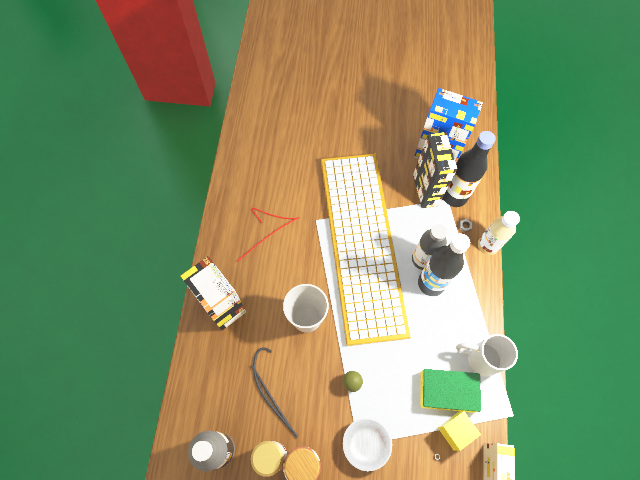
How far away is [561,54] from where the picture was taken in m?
2.499

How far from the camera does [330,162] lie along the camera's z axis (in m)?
1.150

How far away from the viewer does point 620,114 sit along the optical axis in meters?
2.363

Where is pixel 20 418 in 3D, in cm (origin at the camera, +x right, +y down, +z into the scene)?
(-109.7, 65.4, 182.8)

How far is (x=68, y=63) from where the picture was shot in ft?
8.048

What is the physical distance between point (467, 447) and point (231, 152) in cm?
80.7

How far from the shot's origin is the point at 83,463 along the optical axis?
5.815 ft

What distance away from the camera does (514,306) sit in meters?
2.003

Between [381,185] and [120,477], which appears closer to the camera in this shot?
[381,185]

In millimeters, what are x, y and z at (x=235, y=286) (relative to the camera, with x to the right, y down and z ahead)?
(-179, 98, 1055)

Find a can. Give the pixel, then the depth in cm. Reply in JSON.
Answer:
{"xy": [268, 458], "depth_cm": 80.6}

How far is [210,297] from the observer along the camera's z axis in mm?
890

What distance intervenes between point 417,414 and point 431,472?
0.338ft

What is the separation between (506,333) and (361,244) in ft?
3.785

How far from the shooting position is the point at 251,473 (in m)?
0.919

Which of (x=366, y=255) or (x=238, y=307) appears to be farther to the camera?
(x=366, y=255)

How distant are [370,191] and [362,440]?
20.49 inches

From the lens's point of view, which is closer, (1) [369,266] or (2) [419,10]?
(1) [369,266]
